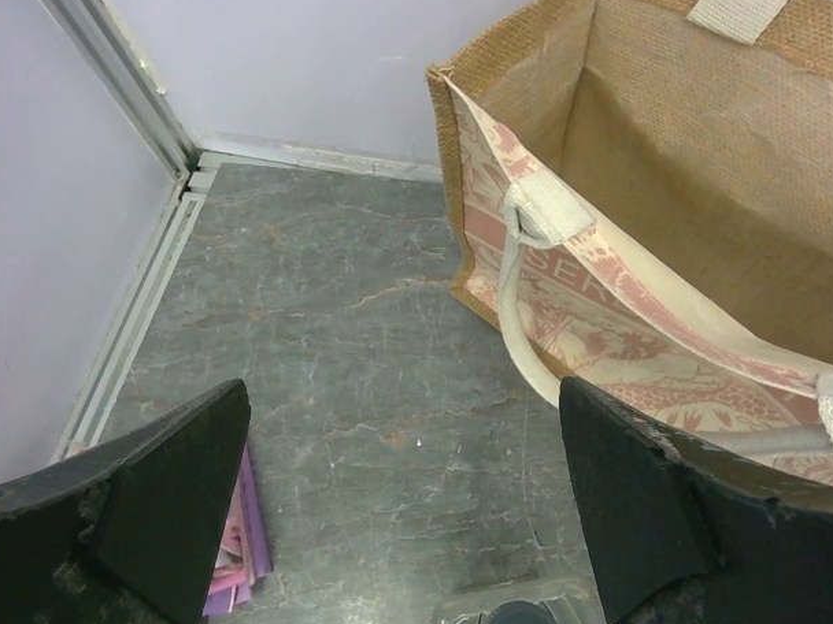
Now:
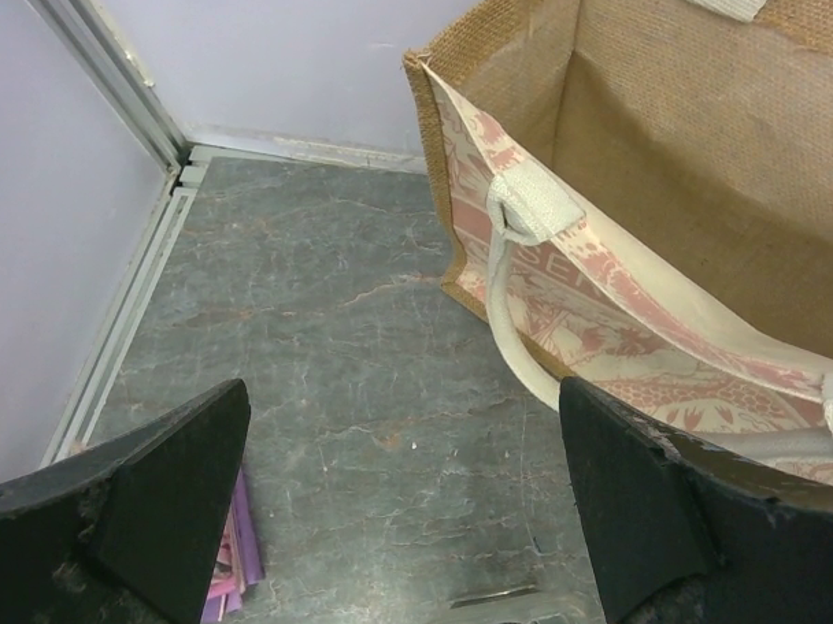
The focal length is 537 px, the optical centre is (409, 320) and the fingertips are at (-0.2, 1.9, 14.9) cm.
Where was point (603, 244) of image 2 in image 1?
[612, 249]
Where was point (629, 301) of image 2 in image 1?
[636, 303]
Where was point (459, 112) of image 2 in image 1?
[478, 123]
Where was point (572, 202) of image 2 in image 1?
[583, 209]
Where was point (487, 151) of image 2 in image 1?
[503, 160]
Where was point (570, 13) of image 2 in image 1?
[582, 31]
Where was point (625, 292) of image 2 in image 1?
[632, 294]
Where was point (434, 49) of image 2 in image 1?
[456, 64]
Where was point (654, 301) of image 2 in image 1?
[659, 304]
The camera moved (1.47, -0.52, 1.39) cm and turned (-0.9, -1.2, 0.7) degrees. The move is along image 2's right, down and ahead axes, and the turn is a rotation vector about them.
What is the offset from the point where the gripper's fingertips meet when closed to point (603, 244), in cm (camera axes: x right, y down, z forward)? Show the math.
In image 1: (612, 249)
Lens distortion: small
With the camera's turn undone = (612, 249) rotated by (0.9, 1.2, -0.7) degrees = (624, 237)
Disparity in x = 624 - 603 = 21 px
Pixels from centre = 624 - 409 = 215 px
Depth = (focal length * move right - pixels from centre * move ahead) / disparity = (537 * 1.47 - 215 * 1.39) / 21 = (789.39 - 298.85) / 21 = 490.54 / 21 = 23.4 cm
Right of the camera = (x - centre x) * depth / focal length = (603 - 409) * 23.4 / 537 = 8.5 cm
Down from the camera = (y - centre y) * depth / focal length = (244 - 320) * 23.4 / 537 = -3.3 cm
Offset = (right, down, depth) - fingertips = (8.5, -3.3, 23.4) - (-0.2, 1.9, 14.9) = (8.7, -5.2, 8.5) cm
Would the fingertips close on that exact spot? no
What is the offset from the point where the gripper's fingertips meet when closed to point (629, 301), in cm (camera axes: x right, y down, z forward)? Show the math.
In image 1: (636, 303)
Lens distortion: small
With the camera's turn undone = (636, 303) rotated by (0.9, 1.2, -0.7) degrees = (649, 291)
Disparity in x = 649 - 629 = 20 px
Pixels from centre = 649 - 409 = 240 px
Depth = (focal length * move right - pixels from centre * move ahead) / disparity = (537 * 1.47 - 240 * 1.39) / 20 = (789.39 - 333.6) / 20 = 455.79 / 20 = 22.8 cm
Right of the camera = (x - centre x) * depth / focal length = (629 - 409) * 22.8 / 537 = 9.3 cm
Down from the camera = (y - centre y) * depth / focal length = (301 - 320) * 22.8 / 537 = -0.8 cm
Offset = (right, down, depth) - fingertips = (9.3, -0.8, 22.8) - (-0.2, 1.9, 14.9) = (9.5, -2.7, 7.9) cm
Would the fingertips close on that exact spot? no
